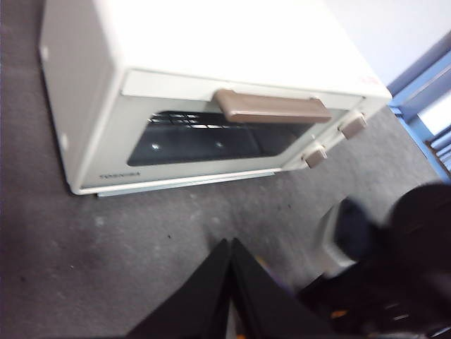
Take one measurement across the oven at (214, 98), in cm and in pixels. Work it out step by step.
Real span ~ 41.1 cm
Edge pixels: (48, 98), (390, 98)
Span in pixels = 390 - 48 = 342 px
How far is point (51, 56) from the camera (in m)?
0.348
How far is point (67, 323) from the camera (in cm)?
28.4
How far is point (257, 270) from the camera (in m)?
0.093
